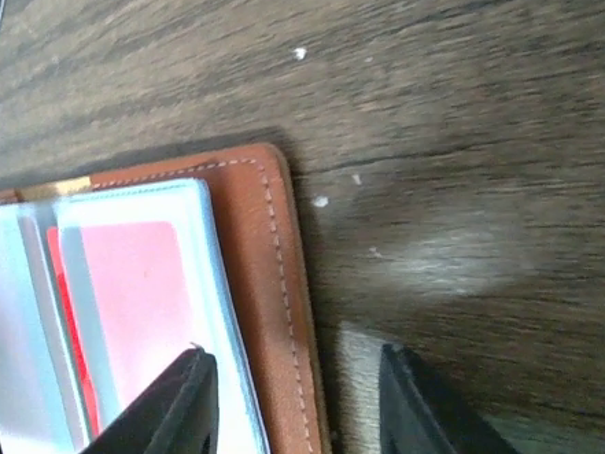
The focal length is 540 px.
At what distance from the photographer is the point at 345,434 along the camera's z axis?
0.111 m

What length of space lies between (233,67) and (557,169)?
0.203 ft

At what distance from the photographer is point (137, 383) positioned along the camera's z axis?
0.130m

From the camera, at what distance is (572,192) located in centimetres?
7.5

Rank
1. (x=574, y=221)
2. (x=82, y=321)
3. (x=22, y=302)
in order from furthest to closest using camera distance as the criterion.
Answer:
(x=22, y=302) → (x=82, y=321) → (x=574, y=221)

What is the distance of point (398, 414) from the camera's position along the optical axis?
8.8cm

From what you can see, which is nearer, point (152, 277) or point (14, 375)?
point (152, 277)

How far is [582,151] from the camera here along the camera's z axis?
0.072m

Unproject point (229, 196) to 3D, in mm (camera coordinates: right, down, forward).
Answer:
(-14, -6, 104)

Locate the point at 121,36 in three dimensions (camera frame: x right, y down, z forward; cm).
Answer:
(-4.3, -4.5, 12.2)

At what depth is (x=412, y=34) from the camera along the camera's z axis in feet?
0.268

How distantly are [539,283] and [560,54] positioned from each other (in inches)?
1.30

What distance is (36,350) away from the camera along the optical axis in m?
0.161

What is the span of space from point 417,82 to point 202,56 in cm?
4.8

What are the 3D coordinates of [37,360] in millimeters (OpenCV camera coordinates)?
(-80, 40, 162)

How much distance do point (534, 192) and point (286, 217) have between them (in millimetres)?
43

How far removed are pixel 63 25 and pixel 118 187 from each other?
0.048 metres

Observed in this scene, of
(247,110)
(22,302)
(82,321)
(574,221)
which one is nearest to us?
(574,221)

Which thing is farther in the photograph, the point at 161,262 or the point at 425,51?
the point at 161,262

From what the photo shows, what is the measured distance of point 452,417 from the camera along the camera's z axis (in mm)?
70

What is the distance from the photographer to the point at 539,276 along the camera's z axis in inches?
3.16

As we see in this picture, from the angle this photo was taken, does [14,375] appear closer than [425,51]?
No

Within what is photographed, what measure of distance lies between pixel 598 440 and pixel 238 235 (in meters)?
0.068
